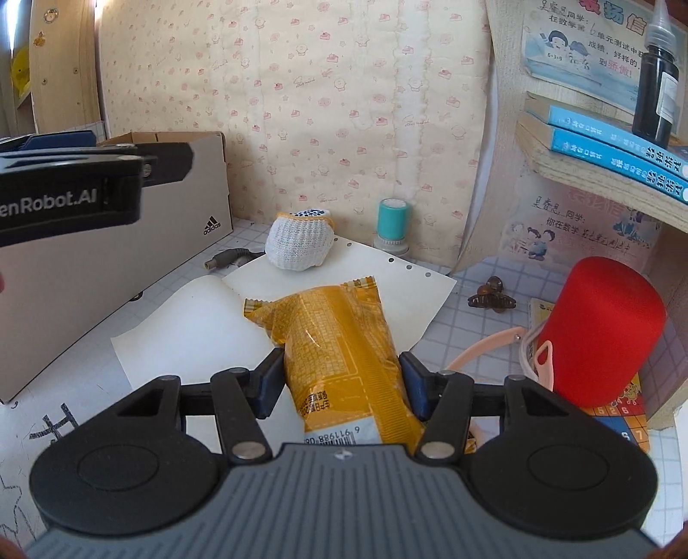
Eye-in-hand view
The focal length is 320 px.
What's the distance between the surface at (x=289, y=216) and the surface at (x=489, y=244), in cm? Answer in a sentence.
The straight-line distance between the surface at (x=289, y=216) and the surface at (x=489, y=244) is 17 centimeters.
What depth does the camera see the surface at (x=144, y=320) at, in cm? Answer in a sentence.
Relative to the camera, the surface at (x=144, y=320) sits at a depth of 22 centimeters.
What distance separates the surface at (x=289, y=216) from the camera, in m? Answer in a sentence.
In camera coordinates, the surface at (x=289, y=216) has a depth of 0.27 meters.
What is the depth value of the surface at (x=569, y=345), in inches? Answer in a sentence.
The surface at (x=569, y=345) lies at roughly 6 inches from the camera.
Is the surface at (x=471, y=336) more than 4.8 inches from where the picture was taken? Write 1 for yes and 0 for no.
1
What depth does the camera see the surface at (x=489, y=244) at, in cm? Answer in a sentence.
From where the picture was taken, the surface at (x=489, y=244) is about 25 centimeters away.
